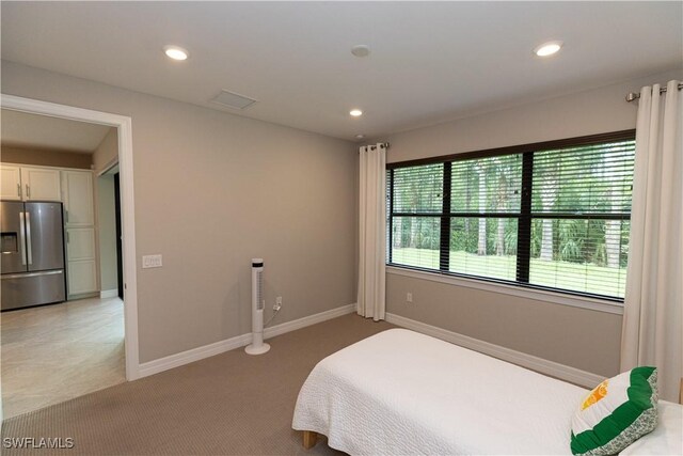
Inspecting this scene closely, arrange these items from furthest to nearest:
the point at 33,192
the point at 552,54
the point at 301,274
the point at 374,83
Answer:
the point at 33,192 → the point at 301,274 → the point at 374,83 → the point at 552,54

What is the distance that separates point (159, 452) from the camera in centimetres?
198

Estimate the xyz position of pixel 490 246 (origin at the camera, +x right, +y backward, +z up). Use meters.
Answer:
(1.66, -3.45, -0.20)

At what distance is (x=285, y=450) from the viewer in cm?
201

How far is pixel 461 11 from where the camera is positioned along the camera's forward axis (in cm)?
165

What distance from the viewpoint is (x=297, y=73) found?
239 cm

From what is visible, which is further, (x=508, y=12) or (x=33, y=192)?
(x=33, y=192)

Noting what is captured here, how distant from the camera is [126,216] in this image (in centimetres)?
275

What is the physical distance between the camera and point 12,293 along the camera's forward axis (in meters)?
4.78

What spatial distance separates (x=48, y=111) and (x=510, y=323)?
14.8 ft

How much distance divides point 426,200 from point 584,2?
2605 mm

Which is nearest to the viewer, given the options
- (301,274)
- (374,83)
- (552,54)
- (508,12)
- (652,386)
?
(652,386)

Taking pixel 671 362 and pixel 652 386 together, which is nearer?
pixel 652 386

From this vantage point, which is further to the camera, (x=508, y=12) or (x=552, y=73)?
(x=552, y=73)

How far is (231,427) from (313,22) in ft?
8.87

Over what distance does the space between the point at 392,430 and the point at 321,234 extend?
3.02 metres

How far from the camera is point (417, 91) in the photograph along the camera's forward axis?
2.77 m

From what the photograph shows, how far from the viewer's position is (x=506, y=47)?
202 cm

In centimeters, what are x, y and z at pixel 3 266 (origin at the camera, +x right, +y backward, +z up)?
(-518, -474, -59)

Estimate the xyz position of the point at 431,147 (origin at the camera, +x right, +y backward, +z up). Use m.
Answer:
(1.12, -3.84, 0.99)

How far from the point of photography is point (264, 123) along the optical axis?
365 cm

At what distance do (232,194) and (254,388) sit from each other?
6.45 ft

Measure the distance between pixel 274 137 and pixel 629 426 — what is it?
3.71 m
